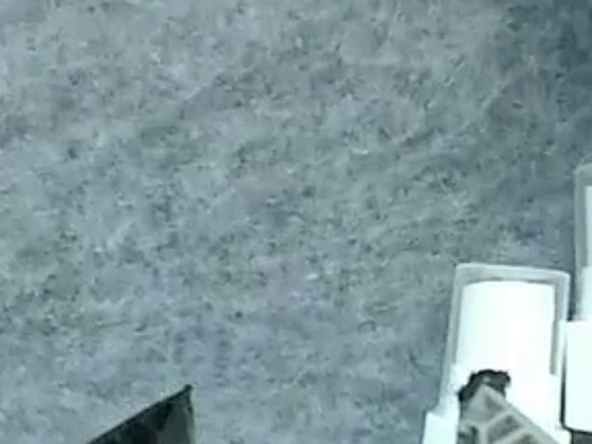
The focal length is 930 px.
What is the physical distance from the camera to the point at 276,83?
0.17m

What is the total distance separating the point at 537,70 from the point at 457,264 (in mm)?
35

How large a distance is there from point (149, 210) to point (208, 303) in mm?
20

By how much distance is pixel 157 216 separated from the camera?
0.17 meters

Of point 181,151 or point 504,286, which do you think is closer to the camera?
point 504,286

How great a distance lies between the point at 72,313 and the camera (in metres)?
0.17

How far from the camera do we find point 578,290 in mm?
149

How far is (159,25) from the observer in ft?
0.55

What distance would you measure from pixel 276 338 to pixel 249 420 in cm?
1.5

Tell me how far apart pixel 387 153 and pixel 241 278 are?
0.03m

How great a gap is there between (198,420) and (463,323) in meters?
0.05

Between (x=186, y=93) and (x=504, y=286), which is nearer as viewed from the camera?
(x=504, y=286)

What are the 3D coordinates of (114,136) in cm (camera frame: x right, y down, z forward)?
(-3.3, -1.5, 16.7)

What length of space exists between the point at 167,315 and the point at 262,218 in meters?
0.02

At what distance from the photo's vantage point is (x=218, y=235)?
164mm

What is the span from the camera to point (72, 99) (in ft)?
0.55

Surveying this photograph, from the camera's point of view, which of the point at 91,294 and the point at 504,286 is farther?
the point at 91,294

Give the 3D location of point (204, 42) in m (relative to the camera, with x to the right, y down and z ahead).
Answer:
(-0.016, -0.032, 0.167)

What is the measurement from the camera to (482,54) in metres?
0.16

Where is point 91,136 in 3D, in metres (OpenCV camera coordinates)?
(-0.037, -0.016, 0.168)

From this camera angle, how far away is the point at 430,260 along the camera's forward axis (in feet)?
0.53
